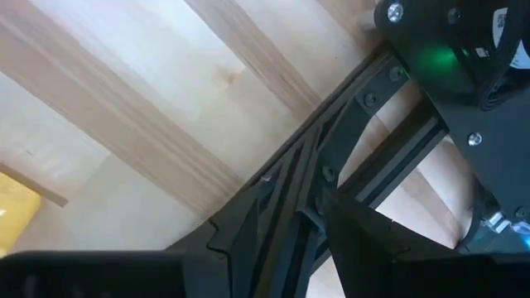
<question>How far must the fingertips go to be at the yellow bin at pixel x=19, y=198 in cm?</question>
<answer>About 15.2 cm</answer>
